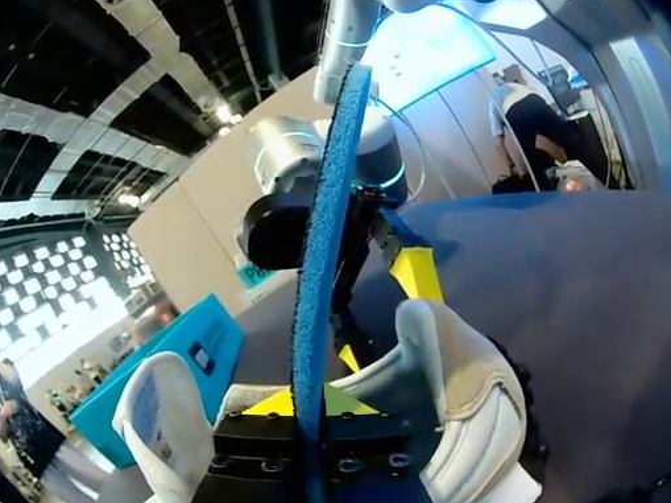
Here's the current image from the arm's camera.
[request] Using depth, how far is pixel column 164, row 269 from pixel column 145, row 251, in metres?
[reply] 0.281
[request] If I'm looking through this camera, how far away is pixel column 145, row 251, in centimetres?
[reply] 230.8
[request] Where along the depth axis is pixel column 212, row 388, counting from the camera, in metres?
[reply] 0.373
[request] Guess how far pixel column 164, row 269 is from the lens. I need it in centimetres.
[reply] 236.5
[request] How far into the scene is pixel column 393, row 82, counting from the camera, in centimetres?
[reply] 160.3
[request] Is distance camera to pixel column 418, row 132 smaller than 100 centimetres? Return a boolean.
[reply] False
